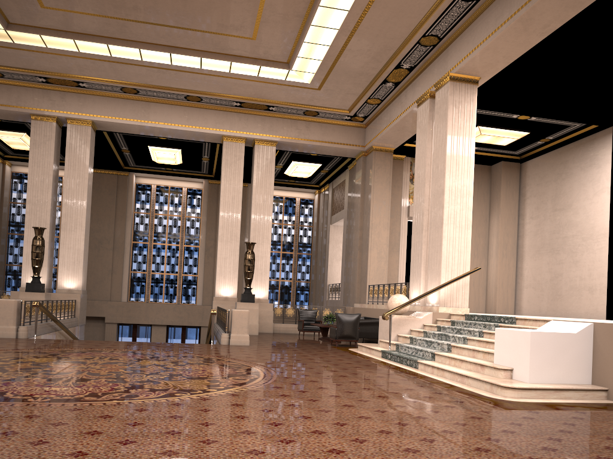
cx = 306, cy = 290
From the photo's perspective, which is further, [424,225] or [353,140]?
[353,140]

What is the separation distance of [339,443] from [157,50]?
41.7 feet

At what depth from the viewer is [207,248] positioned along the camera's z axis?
2369 centimetres

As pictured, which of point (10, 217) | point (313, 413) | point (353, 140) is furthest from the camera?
point (10, 217)

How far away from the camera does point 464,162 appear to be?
11.9 m

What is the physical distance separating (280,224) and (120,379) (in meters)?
19.1

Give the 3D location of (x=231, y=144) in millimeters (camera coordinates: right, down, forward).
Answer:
(-2459, -4774, 17262)

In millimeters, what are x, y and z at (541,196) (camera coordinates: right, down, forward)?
(7803, -3094, 17514)

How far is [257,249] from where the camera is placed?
1739 centimetres

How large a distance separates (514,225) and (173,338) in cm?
1480

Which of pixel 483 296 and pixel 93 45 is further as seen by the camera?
pixel 483 296

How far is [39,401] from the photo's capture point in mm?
4914

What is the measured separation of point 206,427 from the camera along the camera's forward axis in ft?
13.9

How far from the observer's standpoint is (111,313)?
22.4m

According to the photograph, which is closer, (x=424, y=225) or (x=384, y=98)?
(x=424, y=225)

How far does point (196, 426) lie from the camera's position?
424 cm

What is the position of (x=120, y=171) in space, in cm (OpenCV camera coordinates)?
(-807, -514, 2291)

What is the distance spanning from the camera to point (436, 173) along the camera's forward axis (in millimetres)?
12256

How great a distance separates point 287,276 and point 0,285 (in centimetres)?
1227

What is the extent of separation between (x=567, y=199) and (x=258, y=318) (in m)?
10.2

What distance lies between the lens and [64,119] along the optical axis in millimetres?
16304

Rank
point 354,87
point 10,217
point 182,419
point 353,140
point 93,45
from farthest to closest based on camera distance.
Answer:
point 10,217 > point 353,140 > point 354,87 > point 93,45 > point 182,419

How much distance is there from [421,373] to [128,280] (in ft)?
58.2
